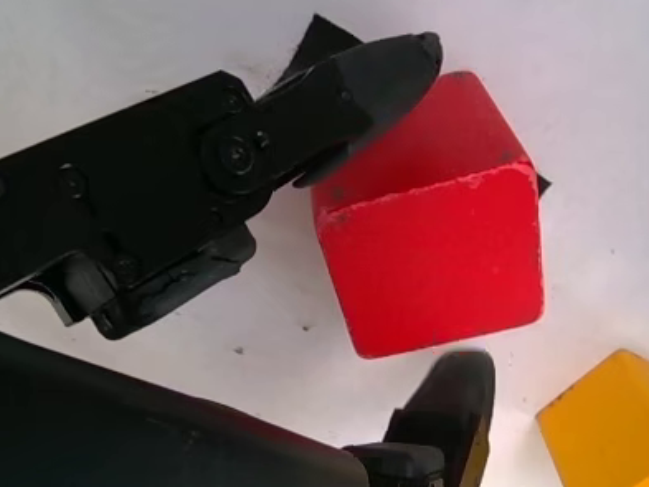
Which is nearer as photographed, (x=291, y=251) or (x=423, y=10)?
(x=423, y=10)

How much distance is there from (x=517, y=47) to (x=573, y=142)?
0.035 meters

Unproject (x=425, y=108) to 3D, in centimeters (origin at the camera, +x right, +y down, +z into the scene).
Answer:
(2.3, -3.1, 15.4)

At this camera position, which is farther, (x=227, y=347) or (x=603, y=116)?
(x=227, y=347)

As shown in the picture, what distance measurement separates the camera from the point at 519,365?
0.239m

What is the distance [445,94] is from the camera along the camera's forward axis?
158 millimetres

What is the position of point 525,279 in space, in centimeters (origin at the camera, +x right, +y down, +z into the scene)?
(4.5, 0.8, 14.6)

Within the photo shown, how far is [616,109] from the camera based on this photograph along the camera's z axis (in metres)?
0.179

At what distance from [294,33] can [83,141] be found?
0.301 feet

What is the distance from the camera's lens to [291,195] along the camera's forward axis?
188mm

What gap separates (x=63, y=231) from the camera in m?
0.078

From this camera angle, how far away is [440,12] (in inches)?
6.31

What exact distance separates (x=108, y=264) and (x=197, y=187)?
0.016m

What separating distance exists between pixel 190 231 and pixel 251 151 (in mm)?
15

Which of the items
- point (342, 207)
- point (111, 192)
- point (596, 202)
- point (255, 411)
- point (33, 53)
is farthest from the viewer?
point (255, 411)

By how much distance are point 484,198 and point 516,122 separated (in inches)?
2.19

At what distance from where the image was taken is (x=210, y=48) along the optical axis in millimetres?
161

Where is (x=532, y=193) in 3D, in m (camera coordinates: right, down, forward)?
(0.042, -0.010, 0.133)

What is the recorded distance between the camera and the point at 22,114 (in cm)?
16.7

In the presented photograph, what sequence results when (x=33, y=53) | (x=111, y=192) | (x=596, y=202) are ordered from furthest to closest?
(x=596, y=202) → (x=33, y=53) → (x=111, y=192)

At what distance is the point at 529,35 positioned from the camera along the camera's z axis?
16.5cm

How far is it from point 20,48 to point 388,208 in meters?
0.098
